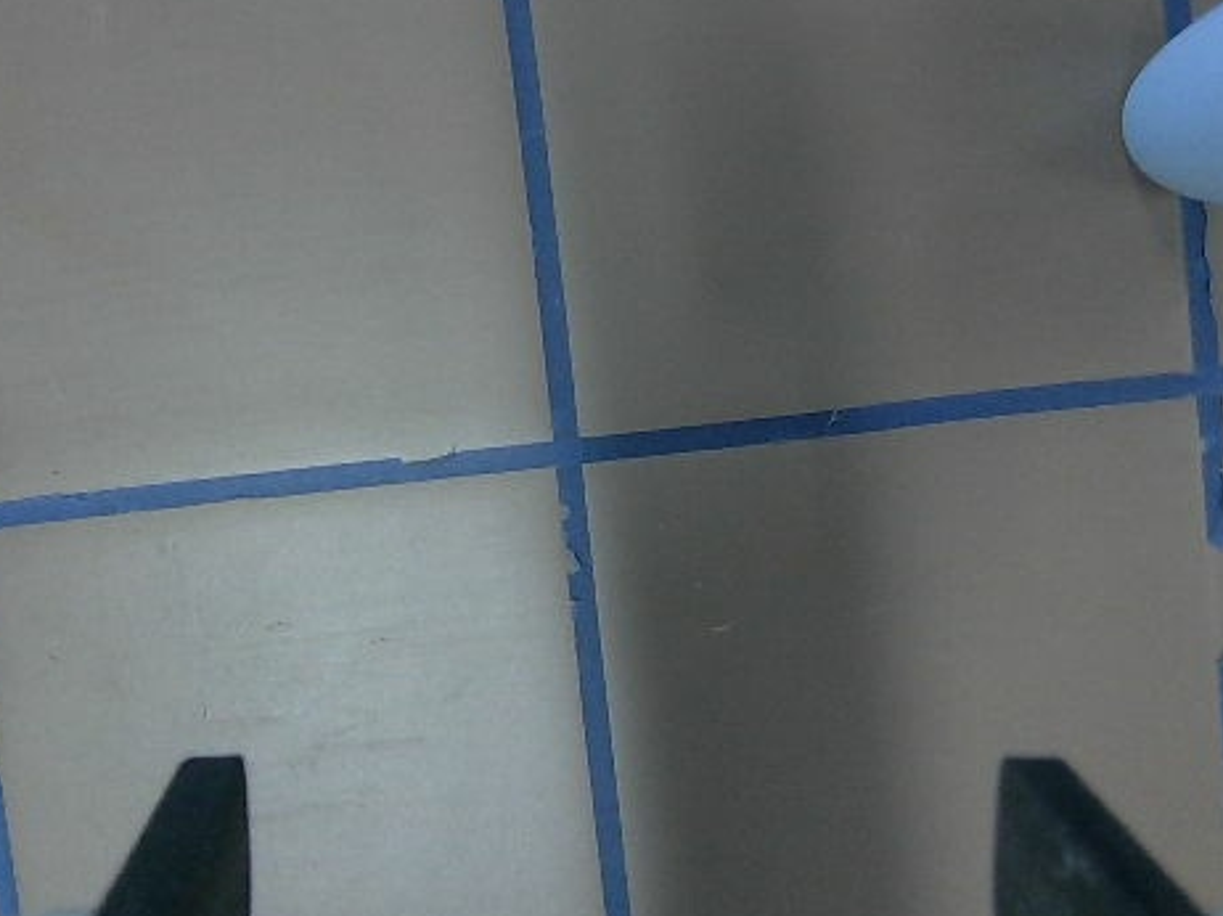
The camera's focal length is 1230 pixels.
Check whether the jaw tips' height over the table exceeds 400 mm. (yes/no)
No.
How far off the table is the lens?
The camera is at 468 mm.
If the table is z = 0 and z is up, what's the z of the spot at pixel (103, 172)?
Its height is 0 mm.
